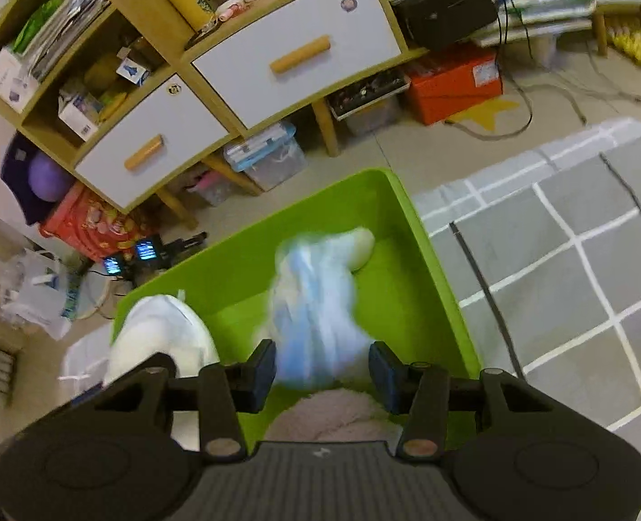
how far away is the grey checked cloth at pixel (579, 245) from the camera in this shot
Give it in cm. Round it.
17cm.

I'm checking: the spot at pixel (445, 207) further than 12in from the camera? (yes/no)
No.

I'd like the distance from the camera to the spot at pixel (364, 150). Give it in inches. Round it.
31in.

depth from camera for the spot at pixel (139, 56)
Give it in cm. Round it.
57cm.

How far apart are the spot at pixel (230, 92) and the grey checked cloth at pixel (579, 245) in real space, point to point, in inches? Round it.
25in.

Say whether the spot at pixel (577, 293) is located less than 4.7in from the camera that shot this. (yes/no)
No.

